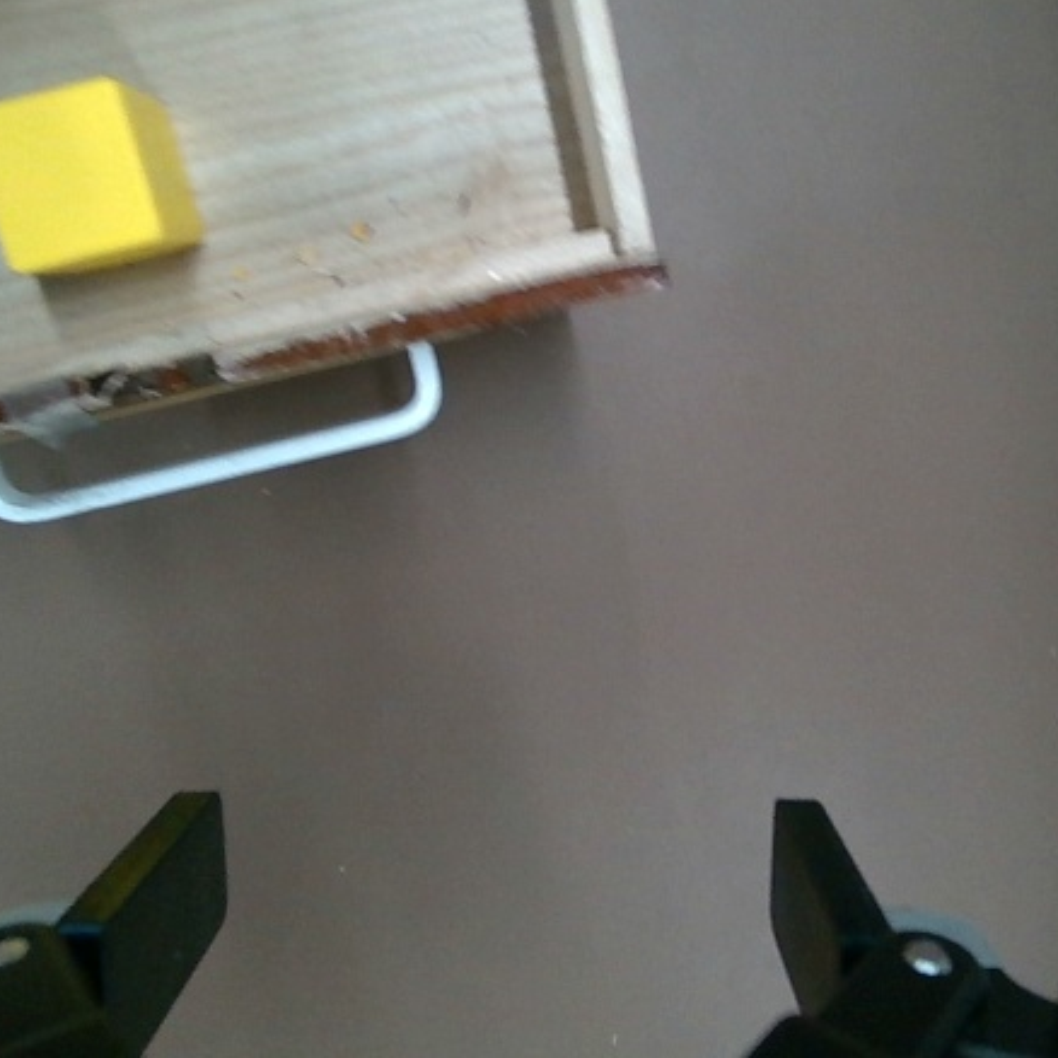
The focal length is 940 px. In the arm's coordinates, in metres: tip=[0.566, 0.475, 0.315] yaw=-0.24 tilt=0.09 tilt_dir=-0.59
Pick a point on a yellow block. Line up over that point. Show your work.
Yellow block: pixel (76, 163)
Where the gripper would land: (491, 509)
Gap right in the picture ~ -0.124 m
Gap up in the picture ~ 0.140 m
Picture right, in the arm's axes = (cos(yaw), sin(yaw)) = (cos(-0.24), sin(-0.24)) = (0.971, -0.238)
Picture up, in the arm's axes = (-sin(yaw), cos(yaw)) = (0.238, 0.971)
Move = gap right * picture right + gap up * picture up = -0.124 * (0.971, -0.238) + 0.140 * (0.238, 0.971) = (-0.087, 0.165) m
New position = tip + move = (0.566, 0.475) + (-0.087, 0.165) = (0.479, 0.640) m
Distance to move = sqrt((-0.087)**2 + 0.165**2) = 0.187 m
Lined up before the move (within 0.02 m)? 0.187 >= 0.02, so no
